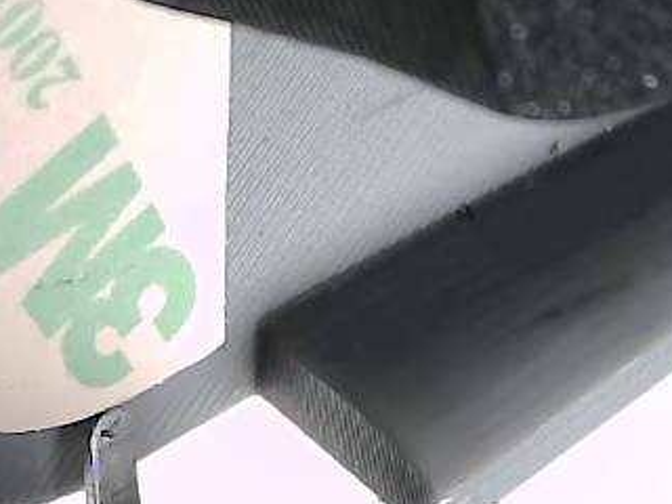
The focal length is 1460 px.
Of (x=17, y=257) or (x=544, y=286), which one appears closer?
(x=17, y=257)

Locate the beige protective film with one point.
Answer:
(57,185)

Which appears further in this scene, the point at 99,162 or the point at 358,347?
the point at 358,347

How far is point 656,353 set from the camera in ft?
0.414

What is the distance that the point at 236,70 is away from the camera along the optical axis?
0.099m

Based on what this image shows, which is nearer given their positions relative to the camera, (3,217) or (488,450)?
(3,217)

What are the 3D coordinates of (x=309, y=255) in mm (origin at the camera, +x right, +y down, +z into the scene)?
(-2, 0, 117)

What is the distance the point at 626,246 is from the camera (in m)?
0.131

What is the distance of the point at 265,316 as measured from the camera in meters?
0.118

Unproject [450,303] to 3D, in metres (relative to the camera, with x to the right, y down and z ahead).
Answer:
(0.010, 0.004, 0.123)

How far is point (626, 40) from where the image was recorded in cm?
6.2

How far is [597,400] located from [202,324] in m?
0.035

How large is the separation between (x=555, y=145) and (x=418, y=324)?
0.090ft

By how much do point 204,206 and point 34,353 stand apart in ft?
0.052

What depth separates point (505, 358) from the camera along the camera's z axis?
0.119 meters

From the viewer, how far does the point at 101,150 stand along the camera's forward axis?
9.2 cm

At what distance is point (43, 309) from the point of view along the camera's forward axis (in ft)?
0.319

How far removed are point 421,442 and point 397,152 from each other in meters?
0.024
